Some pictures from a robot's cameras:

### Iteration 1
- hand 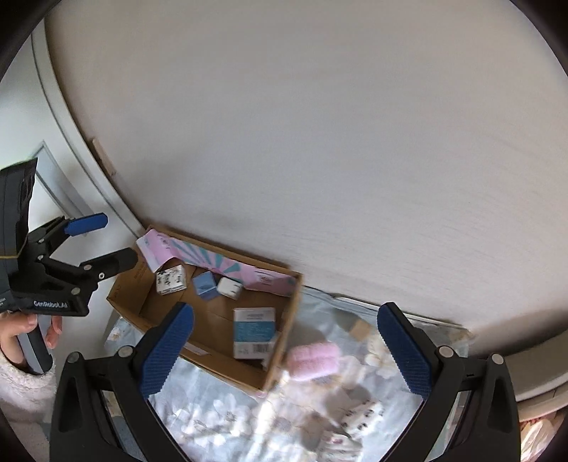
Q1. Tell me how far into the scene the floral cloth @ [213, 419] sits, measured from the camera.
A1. 26.0 cm

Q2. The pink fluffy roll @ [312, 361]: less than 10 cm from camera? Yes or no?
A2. No

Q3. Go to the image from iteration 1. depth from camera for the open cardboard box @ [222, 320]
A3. 36.2 cm

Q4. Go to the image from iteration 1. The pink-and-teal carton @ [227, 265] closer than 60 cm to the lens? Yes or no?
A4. Yes


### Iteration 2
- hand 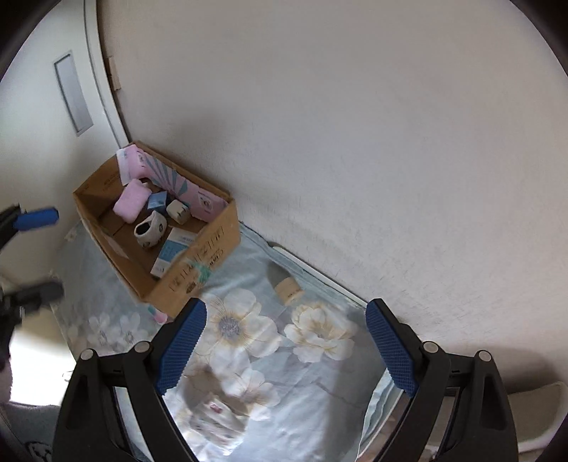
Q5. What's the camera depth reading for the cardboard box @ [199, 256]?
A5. 25.8 cm

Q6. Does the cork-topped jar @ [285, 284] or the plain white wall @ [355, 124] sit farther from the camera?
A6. The cork-topped jar

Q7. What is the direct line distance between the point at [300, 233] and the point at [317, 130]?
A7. 13.5 cm

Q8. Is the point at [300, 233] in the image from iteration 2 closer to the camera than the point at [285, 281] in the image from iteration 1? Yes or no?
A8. Yes

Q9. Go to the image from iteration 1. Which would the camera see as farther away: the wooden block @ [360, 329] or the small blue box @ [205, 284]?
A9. The small blue box

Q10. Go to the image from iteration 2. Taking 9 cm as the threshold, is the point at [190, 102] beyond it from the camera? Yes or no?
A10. Yes

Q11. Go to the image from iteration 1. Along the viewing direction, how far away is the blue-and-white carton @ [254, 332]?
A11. 32.0 cm

